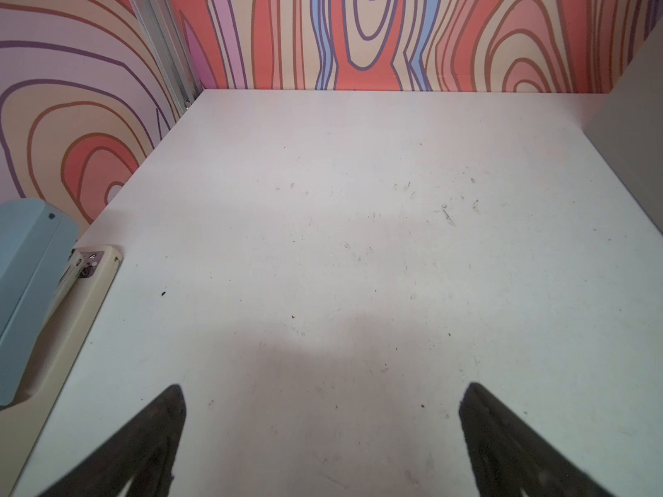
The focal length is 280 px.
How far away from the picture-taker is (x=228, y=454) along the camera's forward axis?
0.141 metres

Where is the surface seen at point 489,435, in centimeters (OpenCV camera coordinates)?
(4.5, 5.0, 8.3)

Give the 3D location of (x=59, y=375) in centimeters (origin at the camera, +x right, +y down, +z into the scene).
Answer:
(-16.1, 7.0, 16.0)

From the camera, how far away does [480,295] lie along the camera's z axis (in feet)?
0.620

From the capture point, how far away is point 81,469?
0.059 meters

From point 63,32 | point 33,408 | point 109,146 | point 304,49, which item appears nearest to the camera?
point 33,408

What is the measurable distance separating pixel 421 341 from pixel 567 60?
403 mm

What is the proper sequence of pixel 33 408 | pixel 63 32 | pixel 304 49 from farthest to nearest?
1. pixel 304 49
2. pixel 63 32
3. pixel 33 408

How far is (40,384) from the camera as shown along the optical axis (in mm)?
150

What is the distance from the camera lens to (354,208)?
0.792 feet

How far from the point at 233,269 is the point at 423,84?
354mm

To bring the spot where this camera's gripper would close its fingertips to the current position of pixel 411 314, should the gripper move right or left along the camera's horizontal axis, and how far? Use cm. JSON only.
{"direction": "right", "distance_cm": 5.6}

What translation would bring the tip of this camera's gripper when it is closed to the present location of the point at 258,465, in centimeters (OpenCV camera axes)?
(-3.2, 5.1, 4.3)

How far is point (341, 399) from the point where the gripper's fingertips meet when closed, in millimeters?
67

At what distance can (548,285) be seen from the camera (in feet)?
0.628

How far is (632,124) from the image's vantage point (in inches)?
9.47

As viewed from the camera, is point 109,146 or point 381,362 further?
point 109,146

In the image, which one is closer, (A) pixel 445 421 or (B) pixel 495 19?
(A) pixel 445 421

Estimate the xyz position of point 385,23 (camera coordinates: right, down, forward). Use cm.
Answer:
(6.7, -26.4, 34.7)

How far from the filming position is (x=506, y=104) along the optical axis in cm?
33.3

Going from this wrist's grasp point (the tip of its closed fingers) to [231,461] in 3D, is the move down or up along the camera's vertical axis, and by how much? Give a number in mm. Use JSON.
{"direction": "down", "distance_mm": 51}

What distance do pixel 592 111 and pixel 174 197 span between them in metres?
0.449

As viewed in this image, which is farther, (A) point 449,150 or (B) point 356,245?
(A) point 449,150

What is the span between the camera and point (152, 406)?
7.8 centimetres

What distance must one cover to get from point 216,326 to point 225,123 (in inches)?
9.93

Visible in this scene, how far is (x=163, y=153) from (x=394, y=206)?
0.844 feet

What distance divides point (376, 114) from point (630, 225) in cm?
24.4
